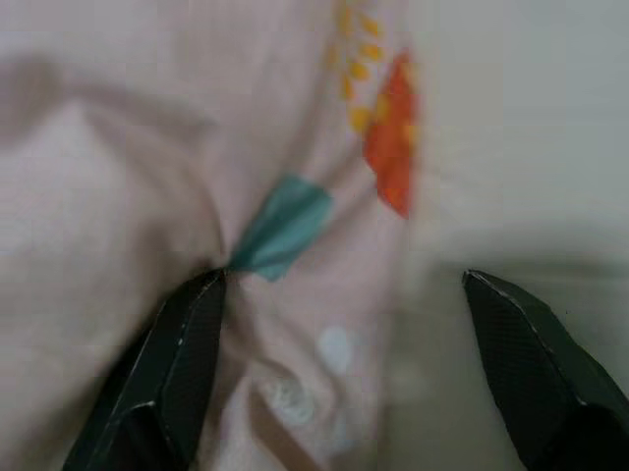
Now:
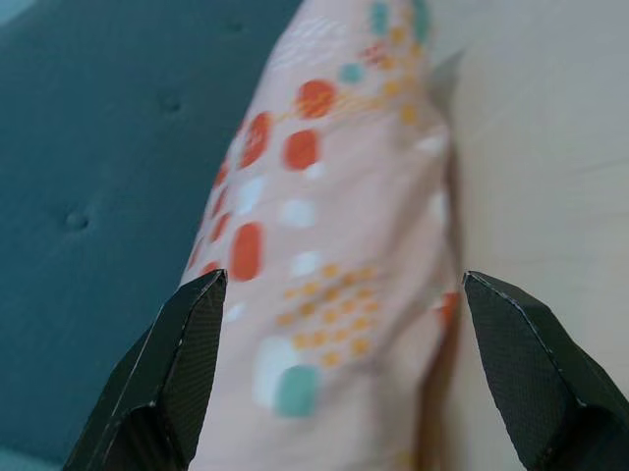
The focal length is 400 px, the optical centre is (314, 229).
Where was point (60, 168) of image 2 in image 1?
out of view
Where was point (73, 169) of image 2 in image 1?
out of view
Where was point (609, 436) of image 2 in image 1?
on the gripper
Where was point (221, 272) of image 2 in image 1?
on the gripper
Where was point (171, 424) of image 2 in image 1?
on the gripper
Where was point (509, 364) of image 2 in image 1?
on the gripper
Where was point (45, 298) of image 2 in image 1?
out of view
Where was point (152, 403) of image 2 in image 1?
on the gripper
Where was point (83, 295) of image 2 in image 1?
out of view
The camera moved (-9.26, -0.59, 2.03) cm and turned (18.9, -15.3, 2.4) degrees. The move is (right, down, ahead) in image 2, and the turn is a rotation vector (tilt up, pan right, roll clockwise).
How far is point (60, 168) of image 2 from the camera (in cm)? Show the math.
Match in image 1: out of view, so can't triangulate
Estimated depth ≈ 49.9 cm
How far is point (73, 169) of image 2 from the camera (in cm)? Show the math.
Match in image 1: out of view, so can't triangulate
Estimated depth ≈ 50.6 cm
